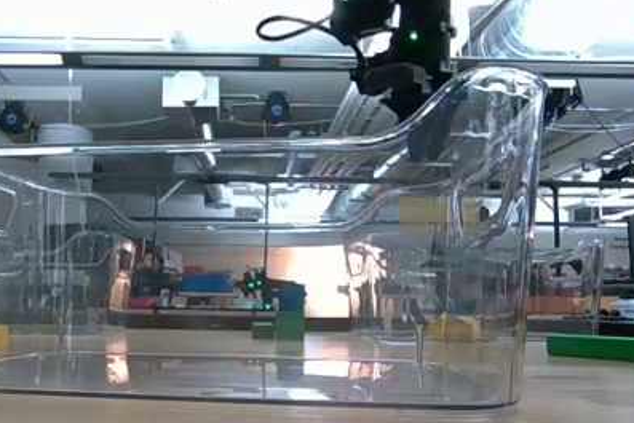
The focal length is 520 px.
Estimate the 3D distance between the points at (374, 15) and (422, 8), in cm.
5.6
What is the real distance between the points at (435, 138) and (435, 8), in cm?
14.1
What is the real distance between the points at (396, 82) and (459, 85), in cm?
17.7
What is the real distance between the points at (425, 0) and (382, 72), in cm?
10.5
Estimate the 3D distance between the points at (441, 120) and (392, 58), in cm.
9.5
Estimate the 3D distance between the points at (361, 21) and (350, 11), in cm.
1.7
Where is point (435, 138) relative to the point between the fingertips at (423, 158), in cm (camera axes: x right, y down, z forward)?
1.7, -2.6, 0.9
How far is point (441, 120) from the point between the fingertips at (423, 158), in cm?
5.1
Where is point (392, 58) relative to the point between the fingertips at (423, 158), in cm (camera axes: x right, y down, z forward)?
-4.3, -11.0, -2.2
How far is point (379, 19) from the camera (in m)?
0.603
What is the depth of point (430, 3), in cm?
55.8
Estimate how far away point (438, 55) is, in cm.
56.6
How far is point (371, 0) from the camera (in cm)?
58.8
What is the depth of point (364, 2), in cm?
59.2
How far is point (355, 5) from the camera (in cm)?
59.9
